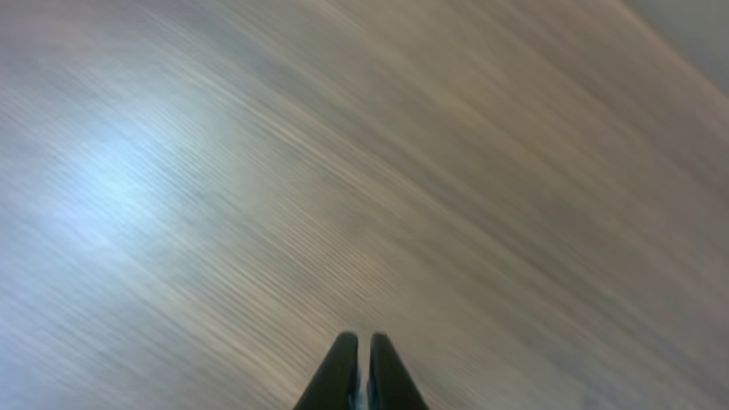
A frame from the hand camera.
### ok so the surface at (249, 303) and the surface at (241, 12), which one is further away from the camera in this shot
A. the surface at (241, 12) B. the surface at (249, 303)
A.

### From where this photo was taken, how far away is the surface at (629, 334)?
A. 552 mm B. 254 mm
B.

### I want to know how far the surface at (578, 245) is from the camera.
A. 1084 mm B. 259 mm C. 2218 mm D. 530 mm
B.

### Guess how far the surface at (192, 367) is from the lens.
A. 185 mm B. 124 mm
A.

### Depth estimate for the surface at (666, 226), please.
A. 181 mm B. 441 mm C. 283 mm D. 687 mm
C.

